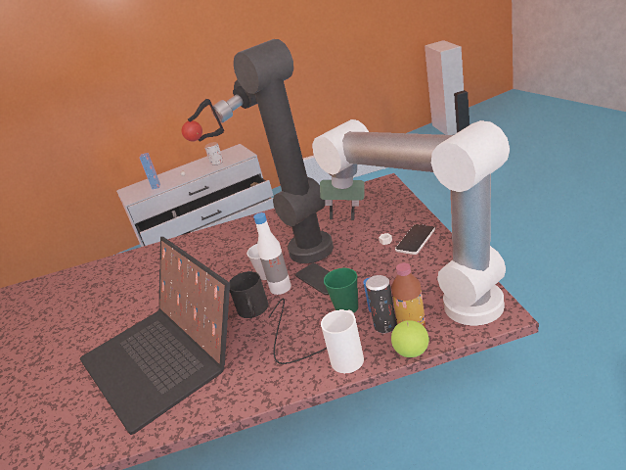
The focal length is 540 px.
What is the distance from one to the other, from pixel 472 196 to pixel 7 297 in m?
1.51

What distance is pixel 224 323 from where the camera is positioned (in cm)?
120.4

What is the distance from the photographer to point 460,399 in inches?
77.30

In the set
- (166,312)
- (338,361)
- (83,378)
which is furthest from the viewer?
(166,312)

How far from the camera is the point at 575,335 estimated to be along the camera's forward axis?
210.7 cm

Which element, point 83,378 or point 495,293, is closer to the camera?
point 495,293

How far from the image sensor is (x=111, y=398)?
123.2 cm

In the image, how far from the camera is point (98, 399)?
1255 mm

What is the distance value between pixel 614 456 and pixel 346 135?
130.6 centimetres

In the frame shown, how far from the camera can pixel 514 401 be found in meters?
1.91

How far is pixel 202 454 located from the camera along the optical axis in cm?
198.7

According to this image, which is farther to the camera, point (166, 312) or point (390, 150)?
point (166, 312)

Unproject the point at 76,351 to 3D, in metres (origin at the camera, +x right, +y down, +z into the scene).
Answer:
(-0.627, 0.308, 1.430)

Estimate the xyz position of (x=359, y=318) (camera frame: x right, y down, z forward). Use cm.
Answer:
(11.3, 20.3, 130.7)

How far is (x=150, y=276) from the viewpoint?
1678mm

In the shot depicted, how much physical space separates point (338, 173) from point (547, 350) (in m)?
1.25

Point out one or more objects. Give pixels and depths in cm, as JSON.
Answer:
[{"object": "cup", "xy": [344, 294], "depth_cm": 128.0}, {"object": "mug", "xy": [250, 298], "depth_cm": 136.6}, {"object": "can", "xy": [380, 304], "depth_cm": 119.5}, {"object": "laptop", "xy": [165, 344], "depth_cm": 135.6}]

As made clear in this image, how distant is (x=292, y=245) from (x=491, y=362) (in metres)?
1.00
